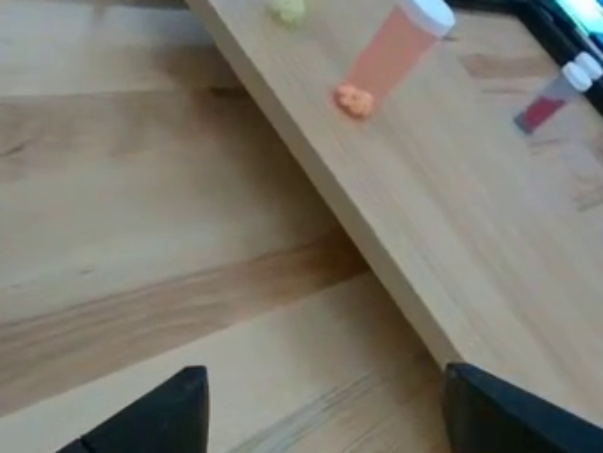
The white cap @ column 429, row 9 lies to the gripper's right.
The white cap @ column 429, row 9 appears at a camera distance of 25.0 centimeters.
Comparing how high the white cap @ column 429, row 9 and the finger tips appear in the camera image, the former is higher.
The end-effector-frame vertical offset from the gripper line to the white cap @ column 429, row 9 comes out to 8.5 centimeters up.
